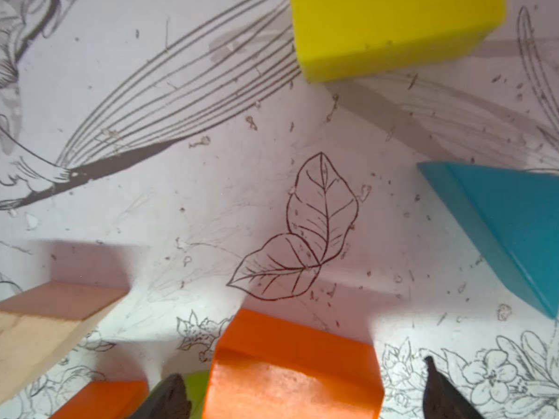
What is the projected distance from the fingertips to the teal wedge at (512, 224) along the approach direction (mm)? That'd be 21 mm.
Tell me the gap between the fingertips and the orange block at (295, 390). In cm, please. I estimate 1.4 cm.
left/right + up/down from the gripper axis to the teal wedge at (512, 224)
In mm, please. It's 63 mm right and 43 mm up in the gripper's frame.
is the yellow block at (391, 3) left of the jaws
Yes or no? no
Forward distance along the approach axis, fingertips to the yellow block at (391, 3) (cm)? I'd say 4.5 cm.
